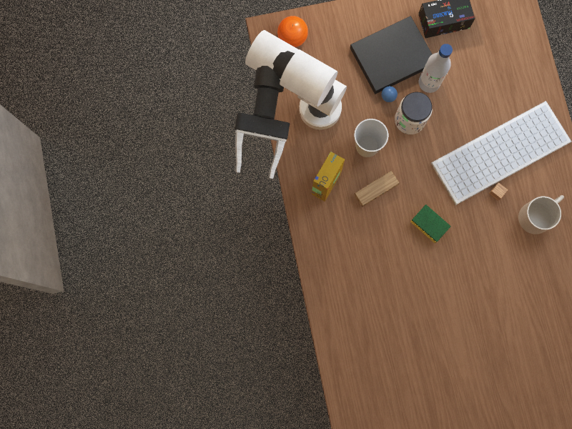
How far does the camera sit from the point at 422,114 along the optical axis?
6.366ft

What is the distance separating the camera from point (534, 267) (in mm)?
1990

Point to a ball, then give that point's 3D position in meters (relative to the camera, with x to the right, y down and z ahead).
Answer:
(389, 94), at (0.276, -0.321, 2.032)

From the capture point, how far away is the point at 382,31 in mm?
2077

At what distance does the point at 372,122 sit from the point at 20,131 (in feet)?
4.783

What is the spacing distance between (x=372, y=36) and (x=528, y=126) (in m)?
0.484

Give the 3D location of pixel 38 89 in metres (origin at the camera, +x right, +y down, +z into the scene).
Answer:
(-0.999, -0.507, 3.080)

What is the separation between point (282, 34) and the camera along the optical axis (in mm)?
2042

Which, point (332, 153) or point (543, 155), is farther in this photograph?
point (543, 155)

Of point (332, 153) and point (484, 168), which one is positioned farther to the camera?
point (484, 168)

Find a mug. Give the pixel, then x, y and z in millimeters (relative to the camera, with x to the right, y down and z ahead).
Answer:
(540, 214), at (672, 1, 2010)

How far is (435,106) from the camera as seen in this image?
2.068m

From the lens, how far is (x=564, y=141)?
2031 mm

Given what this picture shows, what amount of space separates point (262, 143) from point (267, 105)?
4.487ft

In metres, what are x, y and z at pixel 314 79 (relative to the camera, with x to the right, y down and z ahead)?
(0.059, -0.283, 1.594)

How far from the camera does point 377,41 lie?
2.072 m

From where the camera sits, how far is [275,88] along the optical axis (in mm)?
1673

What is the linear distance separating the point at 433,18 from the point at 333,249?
2.222ft

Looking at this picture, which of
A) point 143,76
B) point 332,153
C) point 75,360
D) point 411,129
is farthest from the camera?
point 143,76
